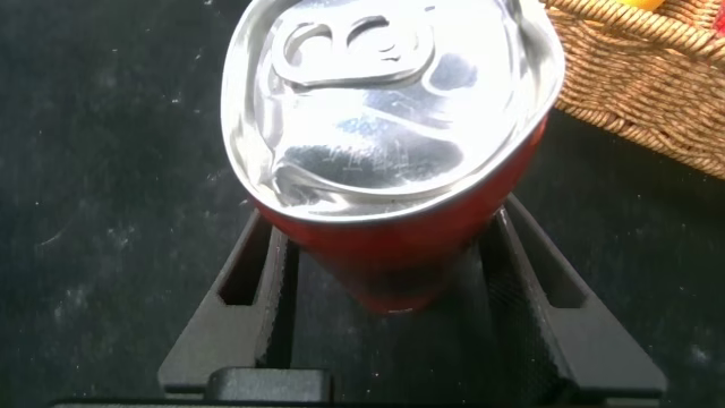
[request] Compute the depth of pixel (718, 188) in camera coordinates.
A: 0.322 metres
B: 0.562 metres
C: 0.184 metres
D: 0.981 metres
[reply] C
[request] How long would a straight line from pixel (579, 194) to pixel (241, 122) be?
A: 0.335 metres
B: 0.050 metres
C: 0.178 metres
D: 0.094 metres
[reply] C
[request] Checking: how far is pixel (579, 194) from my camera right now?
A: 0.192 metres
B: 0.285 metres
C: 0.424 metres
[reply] A
